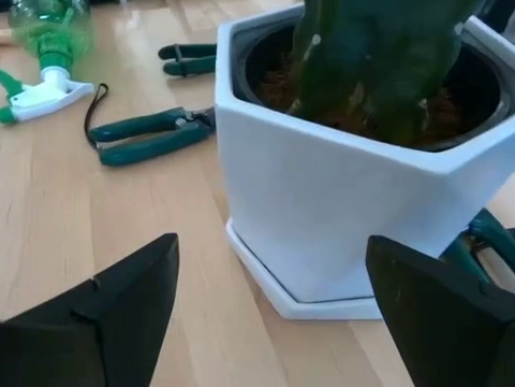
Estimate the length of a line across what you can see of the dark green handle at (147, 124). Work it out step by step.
Actual span ≈ 8.6 cm
Edges: (91, 137), (185, 116)
Apparent span = sqrt((185 - 91)^2 + (137 - 116)^2) = 96 px
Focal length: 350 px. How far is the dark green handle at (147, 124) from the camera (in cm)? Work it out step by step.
Distance = focal length * actual span / apparent span = 350 * 8.6 / 96 = 31.4 cm
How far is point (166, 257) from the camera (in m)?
0.091
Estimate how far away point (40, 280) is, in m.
0.225
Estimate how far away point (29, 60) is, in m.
0.430
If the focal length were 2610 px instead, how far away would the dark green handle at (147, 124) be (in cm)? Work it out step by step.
Distance = focal length * actual span / apparent span = 2610 * 8.6 / 96 = 233.8 cm
